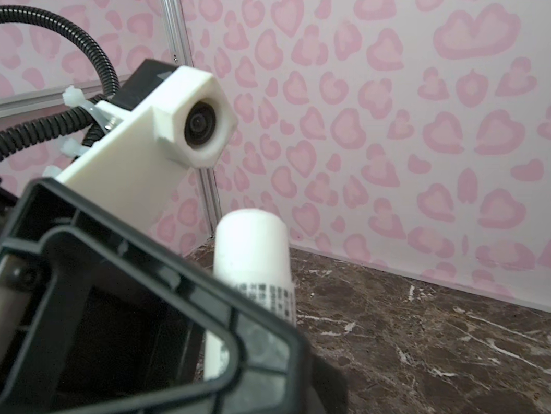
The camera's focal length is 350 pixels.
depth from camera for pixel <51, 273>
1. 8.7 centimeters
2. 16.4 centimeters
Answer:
1
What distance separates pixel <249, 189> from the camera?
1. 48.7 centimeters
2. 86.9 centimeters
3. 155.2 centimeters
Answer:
2
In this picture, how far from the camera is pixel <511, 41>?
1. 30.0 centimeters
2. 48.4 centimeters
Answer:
2
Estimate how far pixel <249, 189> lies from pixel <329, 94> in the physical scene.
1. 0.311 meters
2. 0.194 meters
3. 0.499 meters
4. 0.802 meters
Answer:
1
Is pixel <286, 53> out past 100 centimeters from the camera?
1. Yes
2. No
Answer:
2
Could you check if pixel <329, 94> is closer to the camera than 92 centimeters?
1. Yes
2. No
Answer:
1
